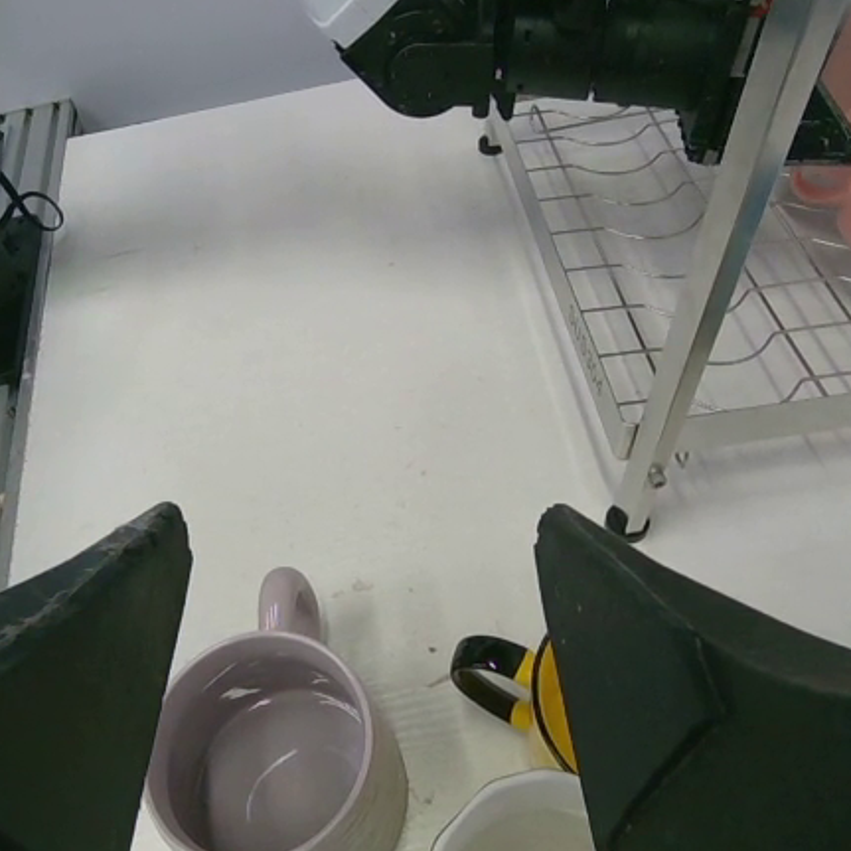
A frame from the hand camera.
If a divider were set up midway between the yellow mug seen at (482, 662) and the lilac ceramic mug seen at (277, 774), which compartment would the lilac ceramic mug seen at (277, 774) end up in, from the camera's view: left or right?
Left.

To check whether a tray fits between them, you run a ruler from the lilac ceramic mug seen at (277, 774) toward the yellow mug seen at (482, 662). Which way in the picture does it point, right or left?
Right.

